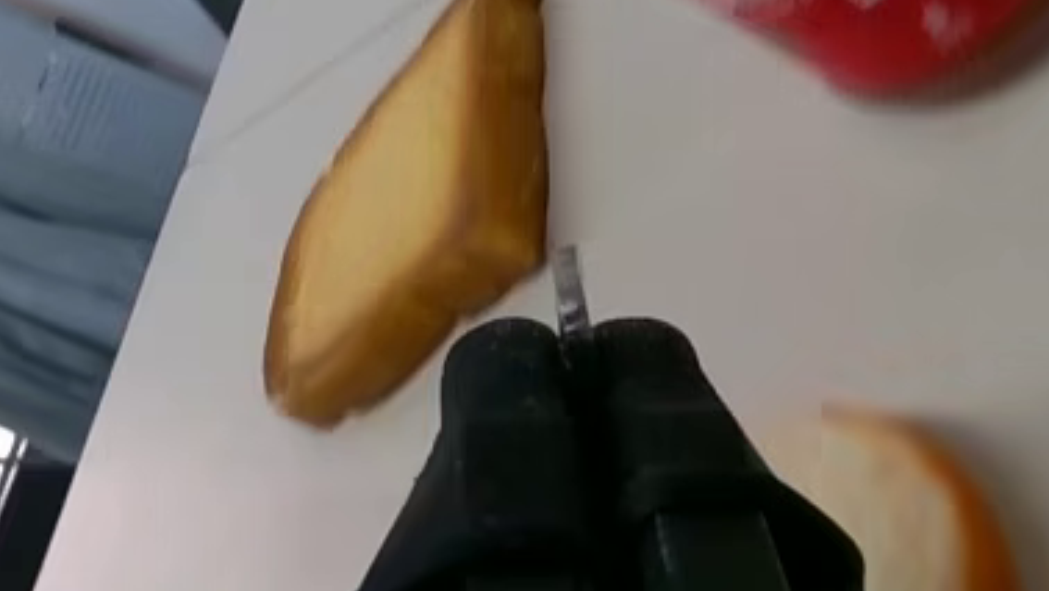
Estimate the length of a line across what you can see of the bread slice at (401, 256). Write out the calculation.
Real size: about 12.9 cm
Edge pixels: (287, 409), (543, 68)
Size in the image = sqrt((543 - 287)^2 + (409 - 68)^2) = 426 px
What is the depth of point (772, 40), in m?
0.175
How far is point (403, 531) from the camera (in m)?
0.071
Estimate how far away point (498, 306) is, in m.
0.281
